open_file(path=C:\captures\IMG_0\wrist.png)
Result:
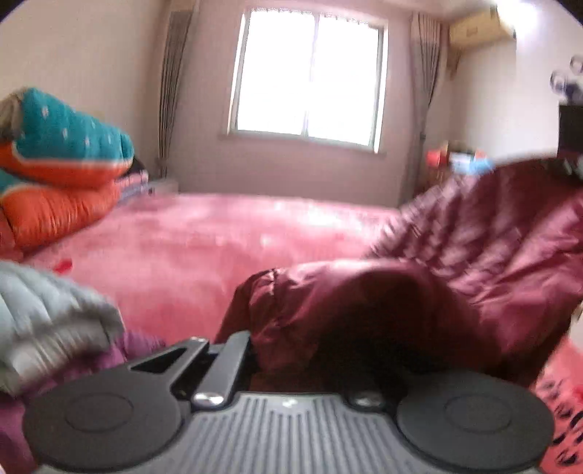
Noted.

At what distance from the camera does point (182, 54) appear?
Approximately 169.7 cm.

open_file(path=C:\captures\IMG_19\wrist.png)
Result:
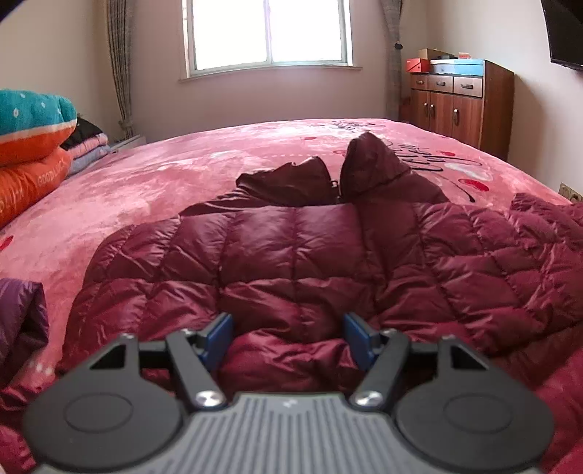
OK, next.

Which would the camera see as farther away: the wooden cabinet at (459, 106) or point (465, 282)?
The wooden cabinet at (459, 106).

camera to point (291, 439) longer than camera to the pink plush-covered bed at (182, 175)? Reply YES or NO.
NO.

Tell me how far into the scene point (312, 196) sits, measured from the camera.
Approximately 24.3 cm.

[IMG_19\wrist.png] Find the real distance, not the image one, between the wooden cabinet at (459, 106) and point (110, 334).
Approximately 183.2 cm.

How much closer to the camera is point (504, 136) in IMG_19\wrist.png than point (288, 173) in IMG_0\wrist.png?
105.2 cm.

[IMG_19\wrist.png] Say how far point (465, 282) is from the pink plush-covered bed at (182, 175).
Approximately 51.1 cm.

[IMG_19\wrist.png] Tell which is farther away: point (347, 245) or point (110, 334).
Point (347, 245).

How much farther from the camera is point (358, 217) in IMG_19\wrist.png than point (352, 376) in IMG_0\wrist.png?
13.6 cm.

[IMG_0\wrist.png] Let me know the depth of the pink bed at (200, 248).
Approximately 58.1 cm.

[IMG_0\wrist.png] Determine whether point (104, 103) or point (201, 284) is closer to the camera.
Point (201, 284).

